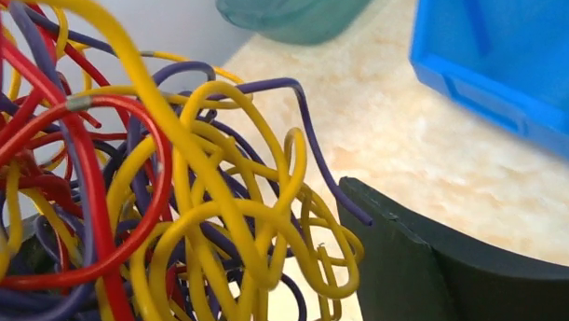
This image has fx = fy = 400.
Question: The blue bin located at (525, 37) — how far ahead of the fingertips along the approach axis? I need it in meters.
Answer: 0.222 meters

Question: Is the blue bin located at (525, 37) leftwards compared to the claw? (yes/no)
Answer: no

